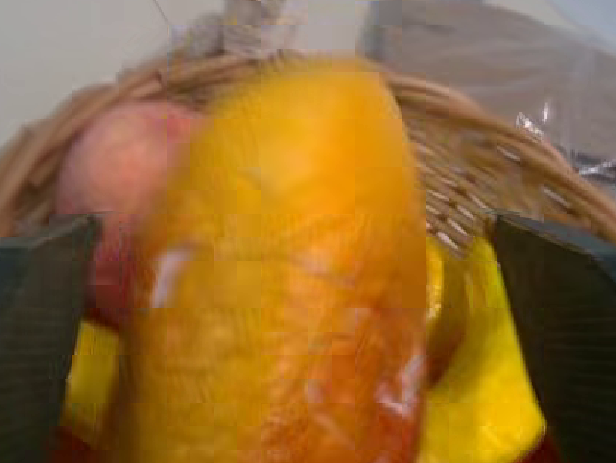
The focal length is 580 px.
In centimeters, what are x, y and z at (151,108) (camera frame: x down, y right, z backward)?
(-3.4, -4.3, -15.5)

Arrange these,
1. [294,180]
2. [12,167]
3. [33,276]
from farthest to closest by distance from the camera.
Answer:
1. [12,167]
2. [294,180]
3. [33,276]

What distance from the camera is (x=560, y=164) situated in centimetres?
21.2

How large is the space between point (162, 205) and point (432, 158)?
0.509 feet

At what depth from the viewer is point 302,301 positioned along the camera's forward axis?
90mm

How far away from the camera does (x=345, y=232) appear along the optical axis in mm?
97

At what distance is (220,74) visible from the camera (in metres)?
0.187

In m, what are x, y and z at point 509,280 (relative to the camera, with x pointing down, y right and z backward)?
(0.008, 0.032, -0.098)

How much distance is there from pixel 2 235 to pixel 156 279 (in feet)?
0.229

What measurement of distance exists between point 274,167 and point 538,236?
0.138ft

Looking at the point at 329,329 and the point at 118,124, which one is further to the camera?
the point at 118,124

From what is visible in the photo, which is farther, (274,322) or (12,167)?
(12,167)

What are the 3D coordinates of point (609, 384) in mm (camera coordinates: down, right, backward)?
(18, 36, -76)

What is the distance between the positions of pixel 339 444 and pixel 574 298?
1.54 inches

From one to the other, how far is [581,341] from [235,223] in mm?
52

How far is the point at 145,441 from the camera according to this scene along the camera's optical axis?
3.41 inches

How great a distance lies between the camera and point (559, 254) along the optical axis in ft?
0.279

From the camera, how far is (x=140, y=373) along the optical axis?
0.297 ft

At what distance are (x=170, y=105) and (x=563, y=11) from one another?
22.76 inches

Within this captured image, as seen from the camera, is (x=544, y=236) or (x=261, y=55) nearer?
(x=544, y=236)

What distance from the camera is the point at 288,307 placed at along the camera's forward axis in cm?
8.9

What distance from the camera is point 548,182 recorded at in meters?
0.215

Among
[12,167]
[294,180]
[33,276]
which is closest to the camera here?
[33,276]
